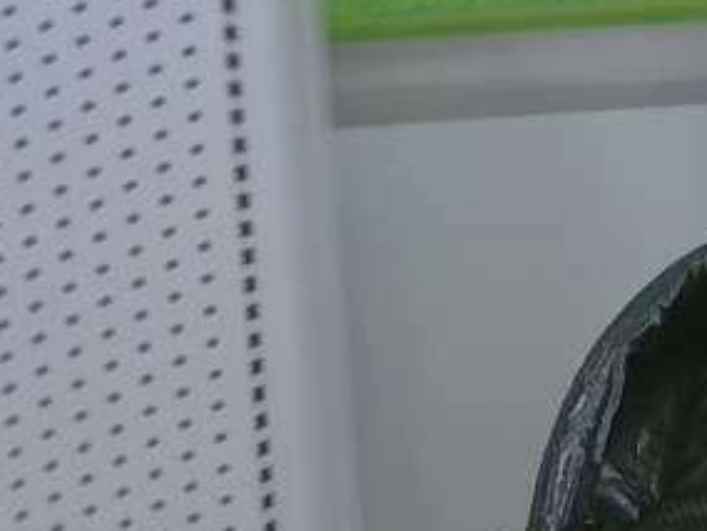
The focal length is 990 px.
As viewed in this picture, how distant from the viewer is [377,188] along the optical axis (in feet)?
3.315

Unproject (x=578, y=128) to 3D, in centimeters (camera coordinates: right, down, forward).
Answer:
(23.1, -14.0, 99.4)

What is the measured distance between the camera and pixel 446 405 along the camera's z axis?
1003 mm

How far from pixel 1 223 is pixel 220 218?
107 mm

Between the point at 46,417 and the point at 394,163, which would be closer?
the point at 46,417

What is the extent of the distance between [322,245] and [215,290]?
9.8 centimetres

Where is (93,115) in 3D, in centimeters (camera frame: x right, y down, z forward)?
(-12.5, -7.2, 50.5)

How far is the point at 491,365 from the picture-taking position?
99.9cm

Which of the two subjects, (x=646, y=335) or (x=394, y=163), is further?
(x=394, y=163)

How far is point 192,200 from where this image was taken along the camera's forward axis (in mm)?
499

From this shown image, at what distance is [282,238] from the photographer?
0.507 m

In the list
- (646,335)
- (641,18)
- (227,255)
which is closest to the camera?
(646,335)

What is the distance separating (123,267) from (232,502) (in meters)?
0.128

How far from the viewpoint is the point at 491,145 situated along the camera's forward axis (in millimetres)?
1002

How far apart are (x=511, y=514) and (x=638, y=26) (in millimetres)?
520

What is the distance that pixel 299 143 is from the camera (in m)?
0.527

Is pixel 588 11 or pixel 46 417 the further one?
pixel 588 11

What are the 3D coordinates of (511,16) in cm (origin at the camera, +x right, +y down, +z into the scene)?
(16.2, -25.2, 100.2)

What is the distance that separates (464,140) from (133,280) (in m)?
0.565

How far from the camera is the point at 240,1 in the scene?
1.660 ft

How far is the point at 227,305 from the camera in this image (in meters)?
0.497

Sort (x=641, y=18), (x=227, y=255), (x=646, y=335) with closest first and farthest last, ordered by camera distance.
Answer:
1. (x=646, y=335)
2. (x=227, y=255)
3. (x=641, y=18)

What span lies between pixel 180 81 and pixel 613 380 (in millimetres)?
345
